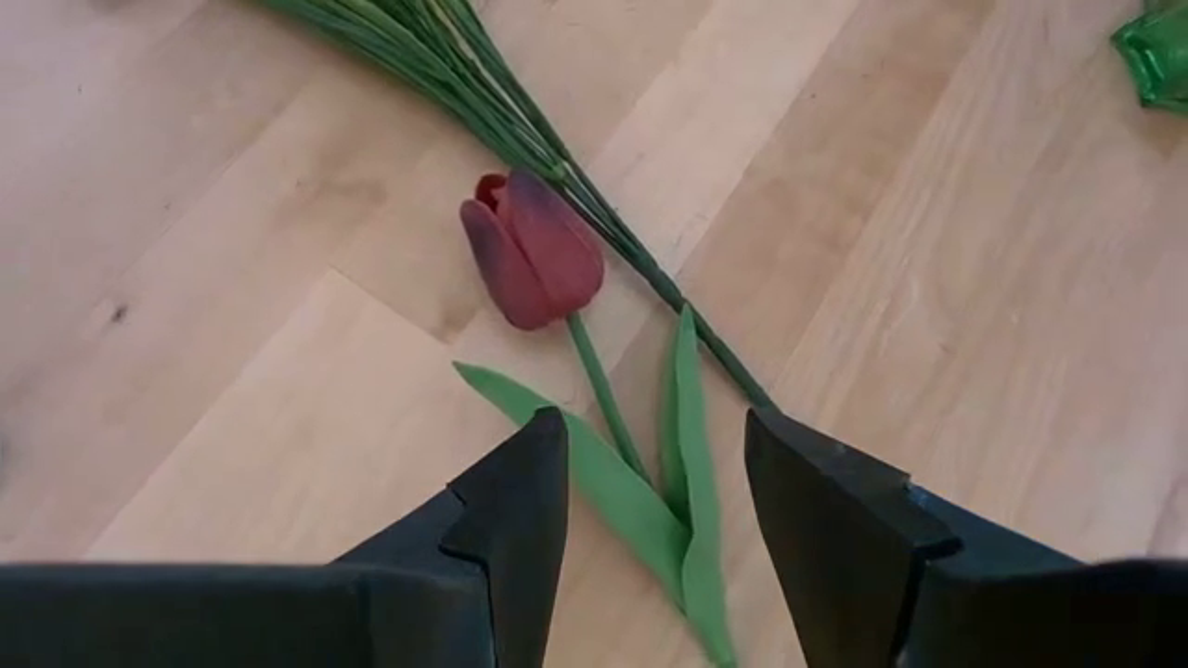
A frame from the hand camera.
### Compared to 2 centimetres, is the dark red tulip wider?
yes

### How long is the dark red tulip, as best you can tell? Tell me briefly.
End to end, the dark red tulip spans about 4.9 centimetres.

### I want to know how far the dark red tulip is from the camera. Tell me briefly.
The distance from the camera to the dark red tulip is 16.5 centimetres.

